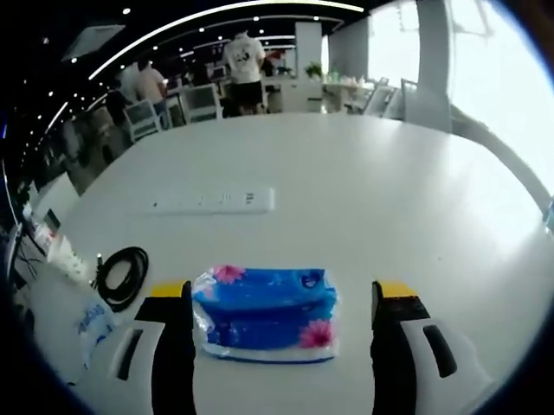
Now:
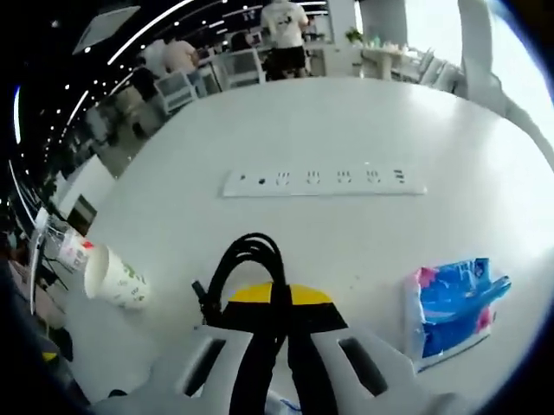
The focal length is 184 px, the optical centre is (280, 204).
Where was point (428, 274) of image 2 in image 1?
[233, 272]
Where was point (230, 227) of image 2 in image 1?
[130, 233]
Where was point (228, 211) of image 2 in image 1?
[133, 223]
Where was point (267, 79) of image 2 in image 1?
[224, 115]
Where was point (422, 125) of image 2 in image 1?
[312, 151]
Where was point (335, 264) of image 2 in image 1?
[172, 257]
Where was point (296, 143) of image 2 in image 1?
[188, 177]
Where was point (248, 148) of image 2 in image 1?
[159, 180]
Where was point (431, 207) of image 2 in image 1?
[269, 220]
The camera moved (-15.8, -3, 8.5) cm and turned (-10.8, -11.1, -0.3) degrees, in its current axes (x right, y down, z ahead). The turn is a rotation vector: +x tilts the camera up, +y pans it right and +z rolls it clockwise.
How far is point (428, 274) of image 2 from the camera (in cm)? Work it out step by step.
Match in image 1: (233, 272)
Lens distortion: too large to triangulate
Depth ≈ 12.4 cm
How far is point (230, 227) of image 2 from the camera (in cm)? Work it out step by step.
Match in image 1: (130, 233)
Lens distortion: too large to triangulate
Depth ≈ 21.8 cm
